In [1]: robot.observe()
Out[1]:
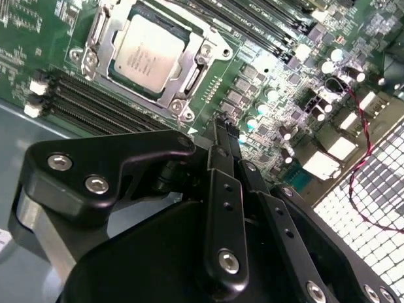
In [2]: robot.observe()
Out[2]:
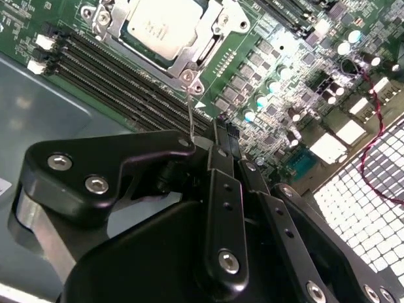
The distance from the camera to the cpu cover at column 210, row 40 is 18.0 cm.
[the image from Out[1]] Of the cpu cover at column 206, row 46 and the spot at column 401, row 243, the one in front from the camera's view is the spot at column 401, row 243.
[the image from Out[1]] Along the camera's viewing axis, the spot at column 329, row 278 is 8.9 cm out.
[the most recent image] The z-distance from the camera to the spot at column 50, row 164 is 7.0 cm.
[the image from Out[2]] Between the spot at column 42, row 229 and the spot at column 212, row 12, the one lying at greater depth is the spot at column 212, row 12.
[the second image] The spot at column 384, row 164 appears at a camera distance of 16.3 cm.
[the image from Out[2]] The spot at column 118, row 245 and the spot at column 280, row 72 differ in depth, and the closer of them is the spot at column 118, row 245.
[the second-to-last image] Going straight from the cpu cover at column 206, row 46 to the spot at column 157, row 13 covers 3.8 cm.
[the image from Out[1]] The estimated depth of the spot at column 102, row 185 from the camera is 7.2 cm.
